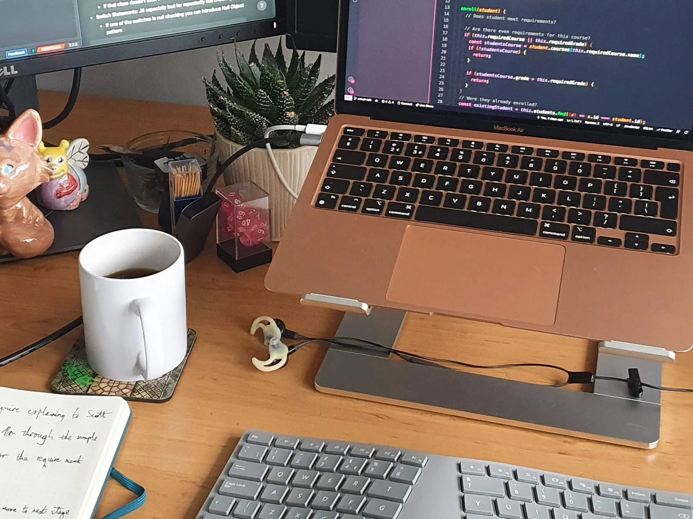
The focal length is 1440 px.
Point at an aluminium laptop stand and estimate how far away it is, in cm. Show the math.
Location: (498, 393)
Edge pixels: (323, 362), (658, 409)
Span in the image = sqrt((658 - 323)^2 + (409 - 362)^2) = 338 px
Real span ≈ 23.2 cm
Depth = focal length * real span / span in the image = 1440 * 23.2 / 338 = 98.8 cm
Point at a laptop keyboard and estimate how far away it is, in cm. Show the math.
Location: (505, 188)
Edge pixels: (326, 169), (680, 207)
Span in the image = sqrt((680 - 326)^2 + (207 - 169)^2) = 356 px
Real span ≈ 25.7 cm
Depth = focal length * real span / span in the image = 1440 * 25.7 / 356 = 104.0 cm
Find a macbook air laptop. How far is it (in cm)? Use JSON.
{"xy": [519, 107], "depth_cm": 107.8}
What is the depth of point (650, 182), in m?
1.035
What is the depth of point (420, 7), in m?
1.077
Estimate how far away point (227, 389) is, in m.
1.008
